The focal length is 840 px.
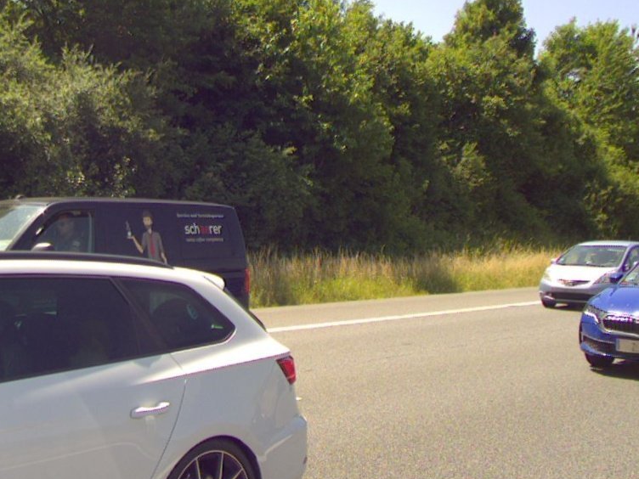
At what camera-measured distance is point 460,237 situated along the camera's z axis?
112 ft

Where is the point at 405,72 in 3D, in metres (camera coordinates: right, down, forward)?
(3.40, -6.64, 36.21)

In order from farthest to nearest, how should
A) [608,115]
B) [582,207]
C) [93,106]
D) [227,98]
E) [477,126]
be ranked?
1. [608,115]
2. [582,207]
3. [477,126]
4. [227,98]
5. [93,106]

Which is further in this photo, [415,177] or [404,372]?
[415,177]

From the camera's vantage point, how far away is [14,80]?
19738mm

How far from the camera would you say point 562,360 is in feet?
37.1

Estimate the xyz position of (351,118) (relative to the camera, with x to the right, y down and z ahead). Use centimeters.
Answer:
(90, -359, 2680)

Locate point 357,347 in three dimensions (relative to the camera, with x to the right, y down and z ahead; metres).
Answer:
(0.47, 1.42, 11.84)

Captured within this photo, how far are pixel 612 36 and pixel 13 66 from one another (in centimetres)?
4601

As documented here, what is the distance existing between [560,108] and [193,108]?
2890 cm

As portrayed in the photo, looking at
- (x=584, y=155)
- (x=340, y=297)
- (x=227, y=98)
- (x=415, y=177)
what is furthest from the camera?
(x=584, y=155)

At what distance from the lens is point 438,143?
36845 mm

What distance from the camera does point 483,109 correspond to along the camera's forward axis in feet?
138

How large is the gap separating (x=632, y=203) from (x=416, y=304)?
30481mm

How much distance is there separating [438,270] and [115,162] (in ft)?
33.3

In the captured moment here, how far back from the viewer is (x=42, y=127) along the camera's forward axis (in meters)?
18.3

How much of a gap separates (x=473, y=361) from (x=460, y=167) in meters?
28.4

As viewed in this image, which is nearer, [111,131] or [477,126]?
[111,131]

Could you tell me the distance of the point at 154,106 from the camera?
75.8 ft

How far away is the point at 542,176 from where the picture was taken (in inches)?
1827

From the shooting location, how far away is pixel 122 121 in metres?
19.7

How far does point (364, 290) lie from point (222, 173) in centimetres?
561

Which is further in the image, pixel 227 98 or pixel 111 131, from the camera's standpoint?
pixel 227 98
